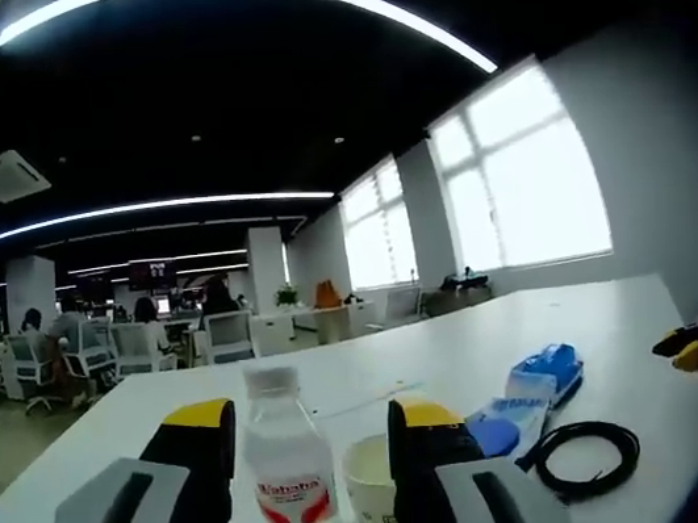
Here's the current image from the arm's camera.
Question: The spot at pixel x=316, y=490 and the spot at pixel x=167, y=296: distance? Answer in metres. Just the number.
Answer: 3.64

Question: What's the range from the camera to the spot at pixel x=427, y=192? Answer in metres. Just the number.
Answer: 3.29

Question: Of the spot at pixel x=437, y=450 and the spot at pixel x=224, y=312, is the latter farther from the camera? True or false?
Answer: true

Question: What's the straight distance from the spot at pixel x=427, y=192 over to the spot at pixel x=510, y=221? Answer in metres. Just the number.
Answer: 1.20

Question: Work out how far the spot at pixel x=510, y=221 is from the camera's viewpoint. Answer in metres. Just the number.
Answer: 2.35

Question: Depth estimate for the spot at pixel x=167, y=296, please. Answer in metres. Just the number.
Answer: 2.96

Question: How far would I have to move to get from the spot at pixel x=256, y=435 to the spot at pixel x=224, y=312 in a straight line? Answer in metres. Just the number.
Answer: 2.79

